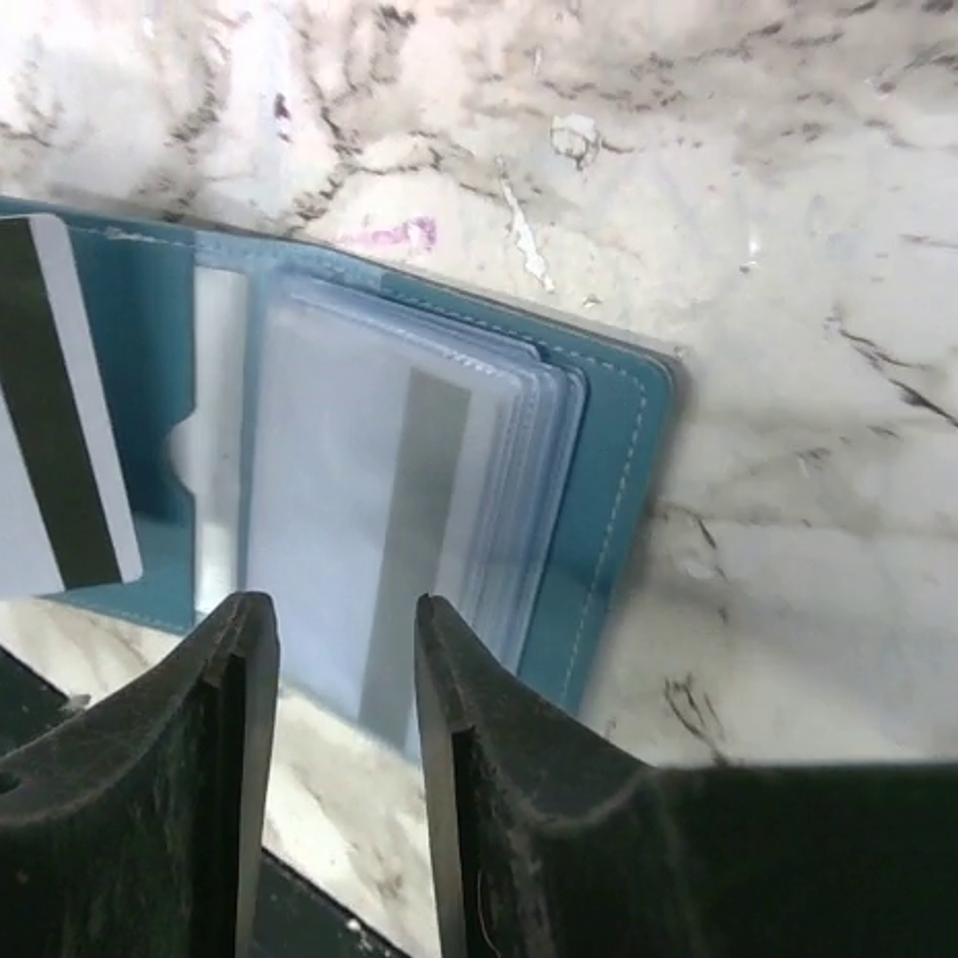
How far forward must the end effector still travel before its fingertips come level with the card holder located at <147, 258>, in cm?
~7.2 centimetres
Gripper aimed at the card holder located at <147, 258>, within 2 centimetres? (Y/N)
N
